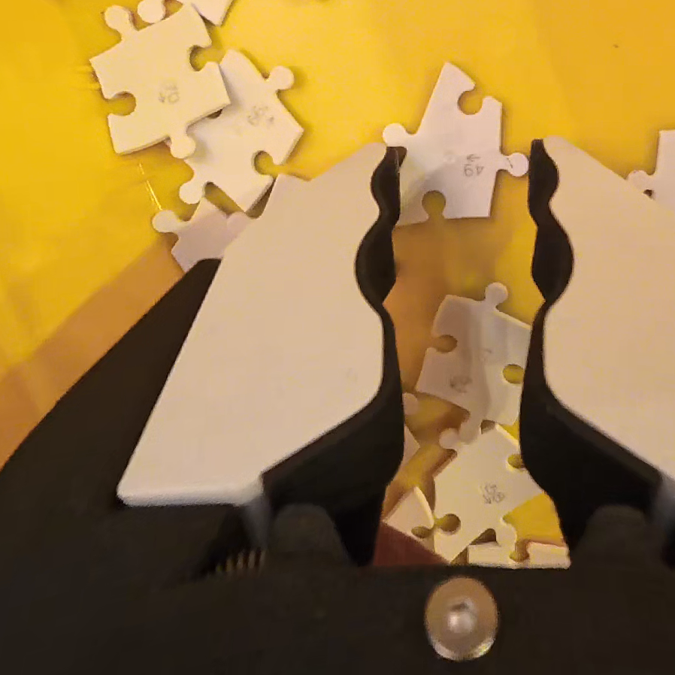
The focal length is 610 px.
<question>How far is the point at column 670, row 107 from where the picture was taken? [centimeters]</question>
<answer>11.9</answer>
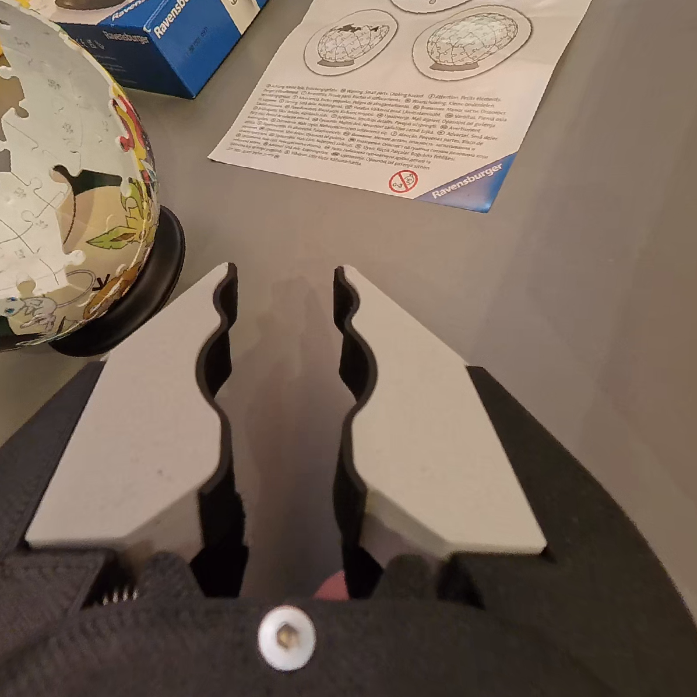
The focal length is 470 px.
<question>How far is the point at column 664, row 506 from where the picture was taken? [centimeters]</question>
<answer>13.6</answer>
